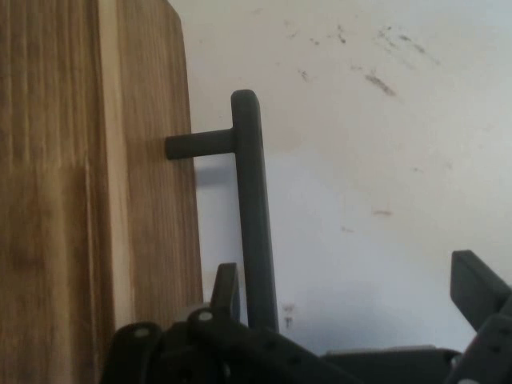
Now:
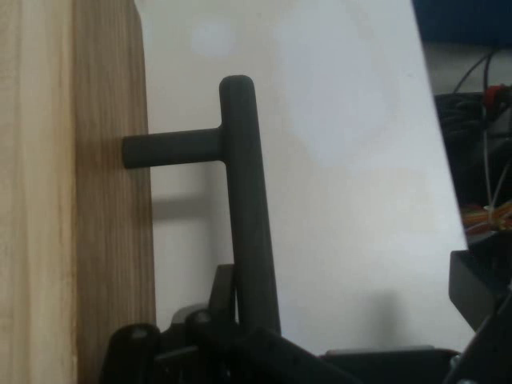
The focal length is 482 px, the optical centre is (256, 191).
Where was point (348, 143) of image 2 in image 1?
out of view
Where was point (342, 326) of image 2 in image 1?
out of view
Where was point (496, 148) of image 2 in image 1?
out of view
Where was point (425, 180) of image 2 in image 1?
out of view
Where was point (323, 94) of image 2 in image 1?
out of view
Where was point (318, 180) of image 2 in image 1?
out of view
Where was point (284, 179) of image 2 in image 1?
out of view
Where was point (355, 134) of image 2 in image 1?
out of view
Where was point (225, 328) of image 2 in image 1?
on the gripper
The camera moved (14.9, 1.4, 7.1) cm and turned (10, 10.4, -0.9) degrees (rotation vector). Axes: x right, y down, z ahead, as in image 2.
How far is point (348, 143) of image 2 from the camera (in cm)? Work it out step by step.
Same point in image 1: out of view, so can't triangulate
Depth by eye: about 27.6 cm
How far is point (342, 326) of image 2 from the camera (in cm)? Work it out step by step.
Same point in image 1: out of view, so can't triangulate
Depth by eye: about 24.9 cm
